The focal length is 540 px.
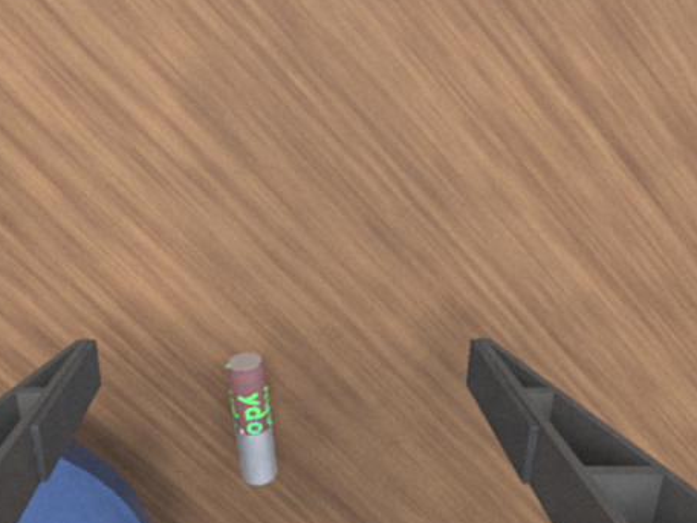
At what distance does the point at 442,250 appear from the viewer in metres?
0.21

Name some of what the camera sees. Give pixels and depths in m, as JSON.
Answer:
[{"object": "battery", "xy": [252, 418], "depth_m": 0.202}]

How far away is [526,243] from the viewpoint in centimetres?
21.1

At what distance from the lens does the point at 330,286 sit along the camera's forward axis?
0.20 m

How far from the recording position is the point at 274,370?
8.40 inches

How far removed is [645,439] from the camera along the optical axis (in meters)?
0.25

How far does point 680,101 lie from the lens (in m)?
0.20

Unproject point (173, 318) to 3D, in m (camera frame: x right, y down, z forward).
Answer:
(-0.067, 0.022, 0.200)

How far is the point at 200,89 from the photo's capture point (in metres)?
0.17

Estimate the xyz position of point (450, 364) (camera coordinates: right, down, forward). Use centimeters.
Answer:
(3.9, 4.0, 22.3)

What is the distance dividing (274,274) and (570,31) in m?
0.13

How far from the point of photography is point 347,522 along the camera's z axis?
241 millimetres
